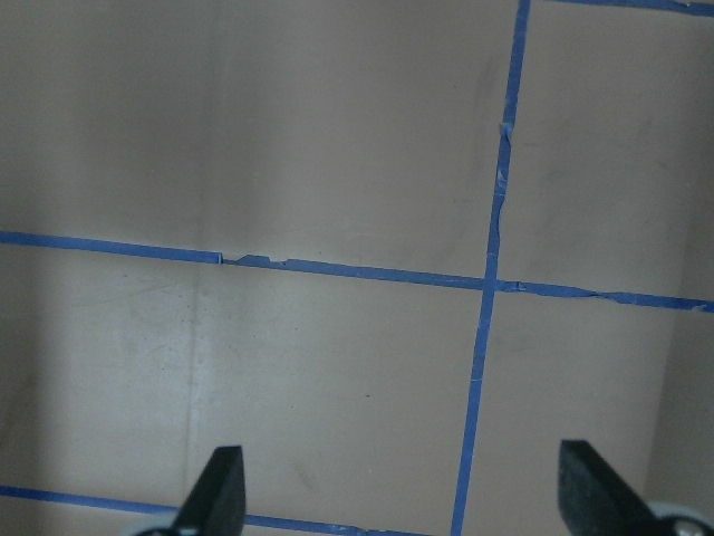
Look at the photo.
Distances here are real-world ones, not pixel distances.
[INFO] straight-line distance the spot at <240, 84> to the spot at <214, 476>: 37 centimeters.
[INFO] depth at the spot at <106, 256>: 45 centimeters.
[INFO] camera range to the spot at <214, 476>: 13 centimeters.
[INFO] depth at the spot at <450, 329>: 45 centimeters.
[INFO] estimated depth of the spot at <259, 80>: 43 centimeters.
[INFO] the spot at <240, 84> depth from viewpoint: 43 centimeters.
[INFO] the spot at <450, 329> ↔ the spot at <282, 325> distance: 15 centimeters.
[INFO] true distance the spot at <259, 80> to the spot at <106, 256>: 20 centimeters.
